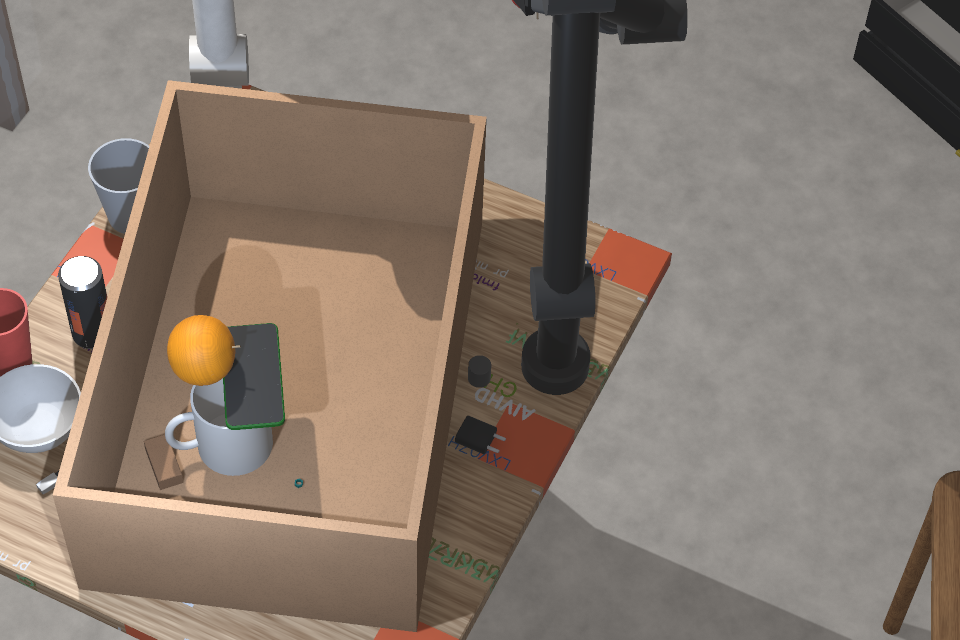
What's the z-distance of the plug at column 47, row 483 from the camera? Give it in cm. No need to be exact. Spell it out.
two hundred fifty-nine centimetres
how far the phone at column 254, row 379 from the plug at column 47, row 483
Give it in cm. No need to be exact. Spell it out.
twenty-nine centimetres
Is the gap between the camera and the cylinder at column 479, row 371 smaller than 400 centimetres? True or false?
true
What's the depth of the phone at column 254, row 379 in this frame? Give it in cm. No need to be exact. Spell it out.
two hundred fifty-five centimetres
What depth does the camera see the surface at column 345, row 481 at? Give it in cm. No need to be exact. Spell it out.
two hundred sixty-one centimetres
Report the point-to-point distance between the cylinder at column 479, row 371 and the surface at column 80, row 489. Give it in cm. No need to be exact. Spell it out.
fifty-six centimetres
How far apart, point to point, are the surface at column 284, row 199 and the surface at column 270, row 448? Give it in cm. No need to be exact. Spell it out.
thirty-eight centimetres
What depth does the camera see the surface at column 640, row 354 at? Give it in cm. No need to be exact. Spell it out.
three hundred seventy-nine centimetres
